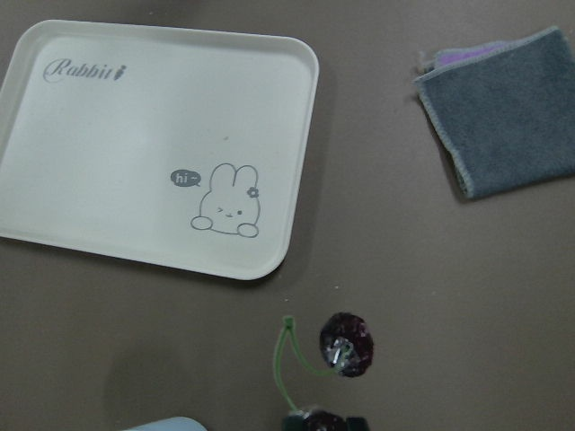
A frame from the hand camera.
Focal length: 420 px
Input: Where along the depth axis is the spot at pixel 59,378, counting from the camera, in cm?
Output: 34.4
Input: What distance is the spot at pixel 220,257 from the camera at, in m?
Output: 0.349
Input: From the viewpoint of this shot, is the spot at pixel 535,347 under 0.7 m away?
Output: Yes
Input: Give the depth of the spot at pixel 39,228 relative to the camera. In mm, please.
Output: 377
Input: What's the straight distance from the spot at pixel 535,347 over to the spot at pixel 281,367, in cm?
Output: 18.9
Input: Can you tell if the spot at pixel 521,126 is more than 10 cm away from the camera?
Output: Yes
